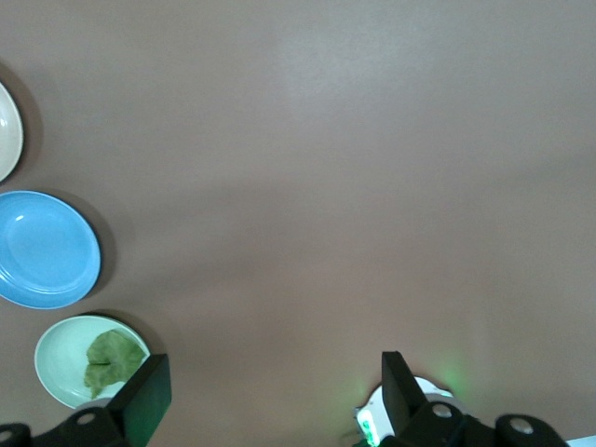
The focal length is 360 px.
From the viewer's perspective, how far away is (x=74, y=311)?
0.621m

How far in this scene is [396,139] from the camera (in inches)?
22.07

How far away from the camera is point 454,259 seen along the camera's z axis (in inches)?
24.60

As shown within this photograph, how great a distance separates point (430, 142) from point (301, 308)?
35.3 centimetres

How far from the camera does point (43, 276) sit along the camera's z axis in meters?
0.588

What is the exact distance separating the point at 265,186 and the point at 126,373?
0.416 metres

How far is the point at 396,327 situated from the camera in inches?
25.93

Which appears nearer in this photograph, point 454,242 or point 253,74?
point 253,74

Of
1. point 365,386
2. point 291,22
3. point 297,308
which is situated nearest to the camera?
point 291,22

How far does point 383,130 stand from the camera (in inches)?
21.88

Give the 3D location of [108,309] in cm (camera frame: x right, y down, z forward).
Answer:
(-33.4, 14.7, 62.3)

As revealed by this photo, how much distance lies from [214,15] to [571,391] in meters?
0.943

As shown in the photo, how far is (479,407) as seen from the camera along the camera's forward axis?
2.368 feet

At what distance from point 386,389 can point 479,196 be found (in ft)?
1.761

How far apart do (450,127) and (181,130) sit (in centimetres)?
41.4

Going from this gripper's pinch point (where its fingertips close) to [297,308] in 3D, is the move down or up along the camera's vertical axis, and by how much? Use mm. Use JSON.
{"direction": "down", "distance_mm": 88}

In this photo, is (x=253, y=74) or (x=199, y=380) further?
(x=199, y=380)

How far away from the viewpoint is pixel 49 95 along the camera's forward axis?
520 millimetres

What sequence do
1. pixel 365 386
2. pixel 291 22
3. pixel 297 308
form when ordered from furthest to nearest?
1. pixel 365 386
2. pixel 297 308
3. pixel 291 22

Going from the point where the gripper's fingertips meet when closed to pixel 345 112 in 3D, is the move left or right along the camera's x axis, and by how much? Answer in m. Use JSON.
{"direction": "right", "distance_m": 0.079}

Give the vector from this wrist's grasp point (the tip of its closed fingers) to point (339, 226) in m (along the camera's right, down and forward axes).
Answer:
(0.076, -0.057, 0.434)

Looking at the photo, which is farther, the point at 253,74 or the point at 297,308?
the point at 297,308

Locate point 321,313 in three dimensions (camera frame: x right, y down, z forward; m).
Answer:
(0.038, 0.157, 0.643)

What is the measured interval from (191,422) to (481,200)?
677 millimetres

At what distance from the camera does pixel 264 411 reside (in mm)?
700

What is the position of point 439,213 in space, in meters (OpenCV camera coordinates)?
(0.232, -0.019, 0.599)

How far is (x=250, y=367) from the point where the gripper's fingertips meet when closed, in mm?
552
